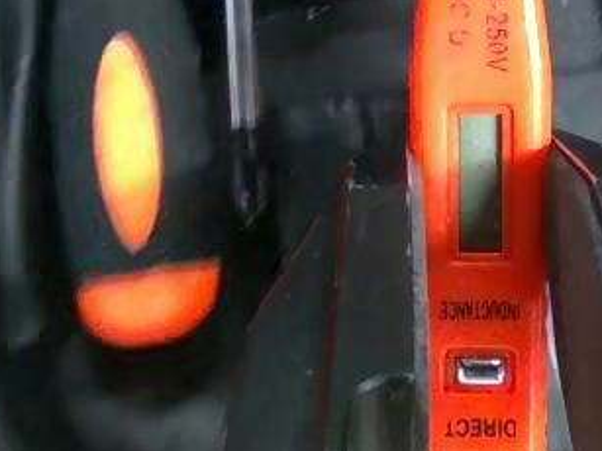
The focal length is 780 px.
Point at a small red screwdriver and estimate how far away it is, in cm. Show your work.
Position in the image: (479, 140)
Edge pixels: (412, 86), (551, 86)
Size in the image = 551 − 412 = 139 px
True size ≈ 1.6 cm
Depth = focal length × true size / size in the image = 780 × 1.6 / 139 = 9.0 cm
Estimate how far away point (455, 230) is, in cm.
9.0
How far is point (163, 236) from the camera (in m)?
0.112
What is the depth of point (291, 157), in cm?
12.3
